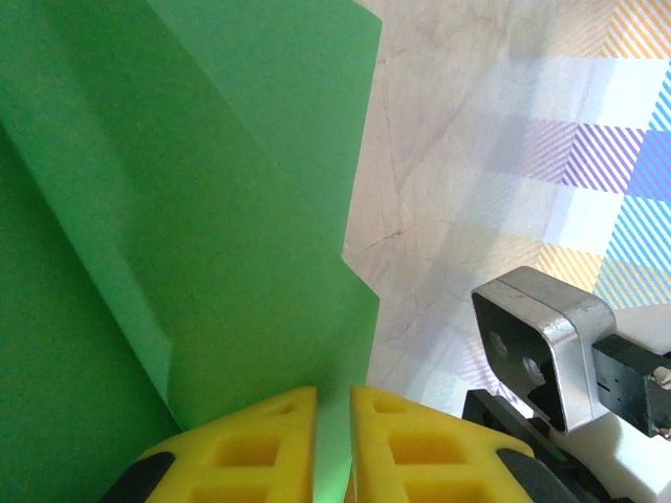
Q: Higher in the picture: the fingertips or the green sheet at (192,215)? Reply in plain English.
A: In the picture, the green sheet at (192,215) appears higher than the fingertips.
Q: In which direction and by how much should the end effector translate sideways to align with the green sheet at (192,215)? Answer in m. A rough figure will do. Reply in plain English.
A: To line the gripper up with the green sheet at (192,215), it needs to move 0.02 m left.
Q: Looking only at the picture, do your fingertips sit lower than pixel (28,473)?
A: No.
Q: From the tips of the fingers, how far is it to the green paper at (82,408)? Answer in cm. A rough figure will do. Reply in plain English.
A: Right now, the green paper at (82,408) is 5 cm from the gripper tips.
